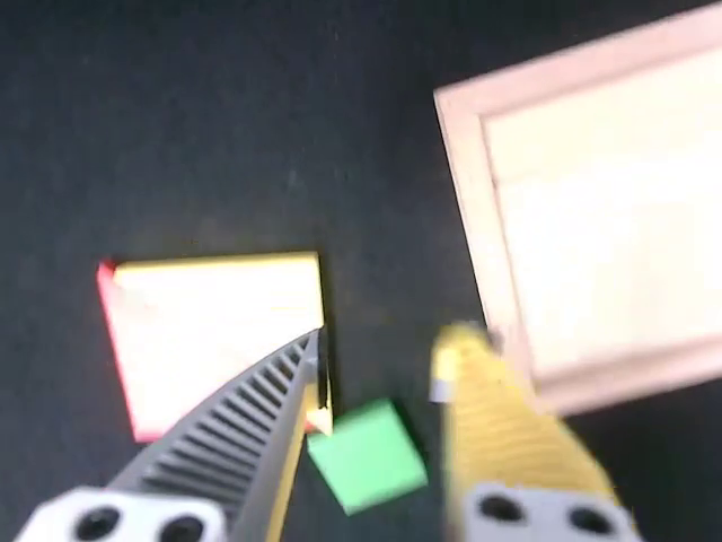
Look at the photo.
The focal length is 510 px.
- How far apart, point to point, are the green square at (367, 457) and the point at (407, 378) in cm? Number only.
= 3.6
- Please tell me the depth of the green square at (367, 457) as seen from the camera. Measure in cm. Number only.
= 19.3
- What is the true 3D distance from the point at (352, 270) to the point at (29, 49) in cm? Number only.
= 11.6
